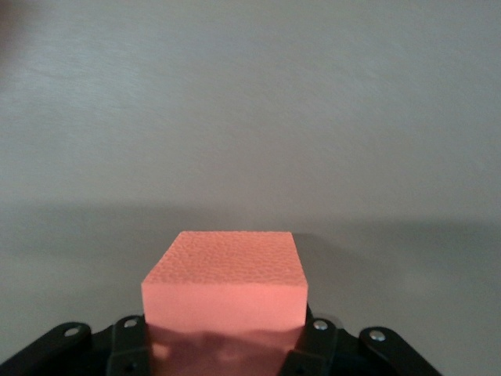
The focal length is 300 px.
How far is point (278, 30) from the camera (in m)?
0.169
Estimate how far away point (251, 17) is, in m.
0.168
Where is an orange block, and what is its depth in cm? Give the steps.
Pixel: (225, 279)
Edge pixels: (143, 303), (305, 303)
Size in pixels = 305 - 143 = 162 px
Real size: about 6.2 cm
Distance from the camera = focal length * real size / size in pixels = 300 * 6.2 / 162 = 11.5 cm
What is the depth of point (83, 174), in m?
0.182
